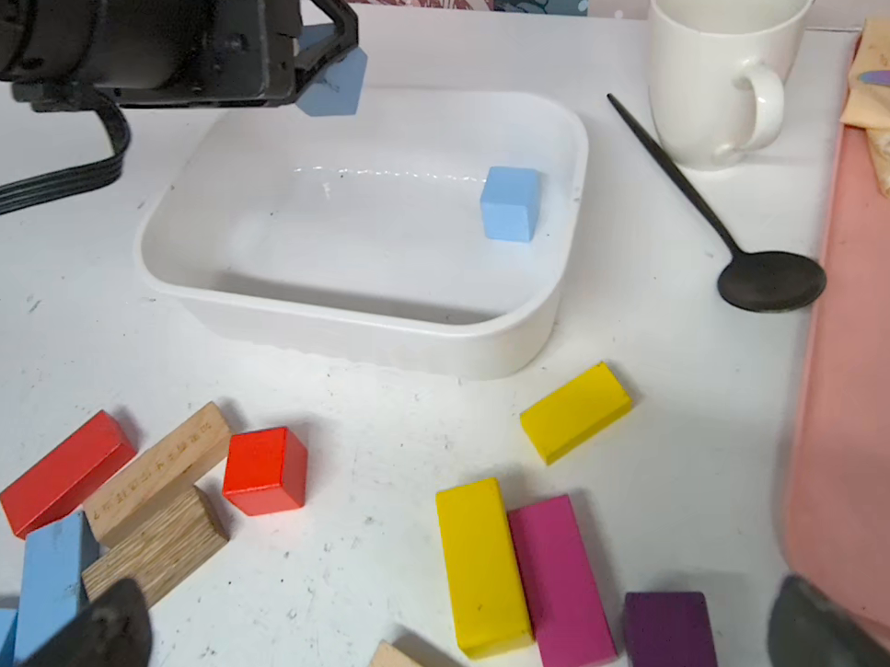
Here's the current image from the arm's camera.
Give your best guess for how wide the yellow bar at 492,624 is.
2.8 centimeters
